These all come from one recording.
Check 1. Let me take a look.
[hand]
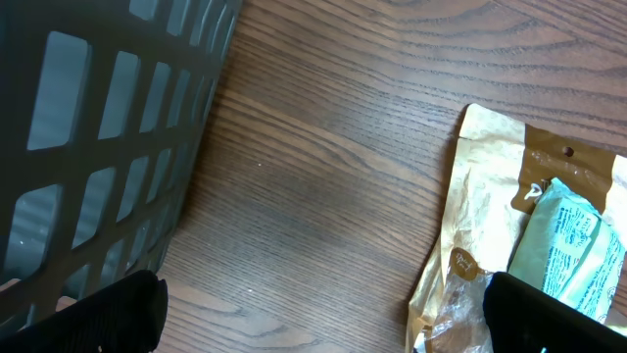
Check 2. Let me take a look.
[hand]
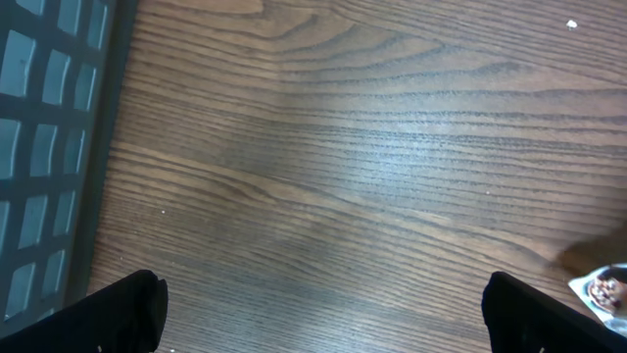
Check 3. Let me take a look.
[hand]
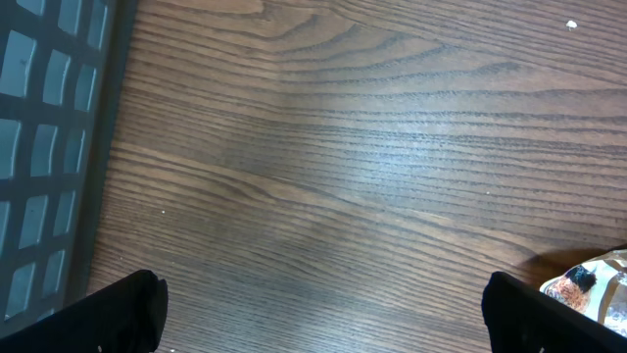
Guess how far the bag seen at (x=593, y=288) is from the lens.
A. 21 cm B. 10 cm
A.

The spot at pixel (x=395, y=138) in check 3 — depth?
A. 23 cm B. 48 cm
A.

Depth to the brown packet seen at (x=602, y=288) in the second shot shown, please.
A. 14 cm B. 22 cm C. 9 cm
B.

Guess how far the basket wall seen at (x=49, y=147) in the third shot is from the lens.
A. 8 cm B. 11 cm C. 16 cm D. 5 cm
C.

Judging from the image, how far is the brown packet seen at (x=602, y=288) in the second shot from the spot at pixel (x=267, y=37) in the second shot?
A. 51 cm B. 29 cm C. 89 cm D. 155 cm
B.

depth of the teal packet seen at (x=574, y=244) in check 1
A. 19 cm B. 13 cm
A.

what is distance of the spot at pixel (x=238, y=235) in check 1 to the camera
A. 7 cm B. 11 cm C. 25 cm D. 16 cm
C.

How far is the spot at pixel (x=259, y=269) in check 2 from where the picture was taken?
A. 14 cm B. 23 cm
B.

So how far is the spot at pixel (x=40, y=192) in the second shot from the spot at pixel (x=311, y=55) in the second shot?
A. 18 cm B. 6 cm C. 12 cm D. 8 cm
A.

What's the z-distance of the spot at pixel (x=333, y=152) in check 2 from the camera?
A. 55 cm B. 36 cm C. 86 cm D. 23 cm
D.

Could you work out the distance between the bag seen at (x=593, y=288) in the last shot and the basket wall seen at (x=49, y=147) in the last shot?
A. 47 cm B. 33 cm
B.

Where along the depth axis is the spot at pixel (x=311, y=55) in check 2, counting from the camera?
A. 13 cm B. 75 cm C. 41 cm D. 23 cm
D.

